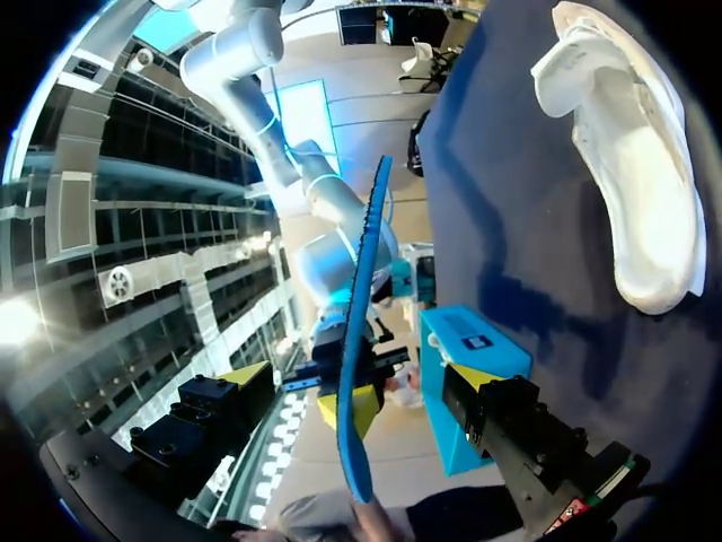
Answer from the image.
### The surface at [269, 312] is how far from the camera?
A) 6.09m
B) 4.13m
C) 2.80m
A) 6.09m

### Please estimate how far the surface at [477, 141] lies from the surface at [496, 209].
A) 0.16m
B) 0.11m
A) 0.16m

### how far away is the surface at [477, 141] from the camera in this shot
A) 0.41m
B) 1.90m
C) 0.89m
A) 0.41m

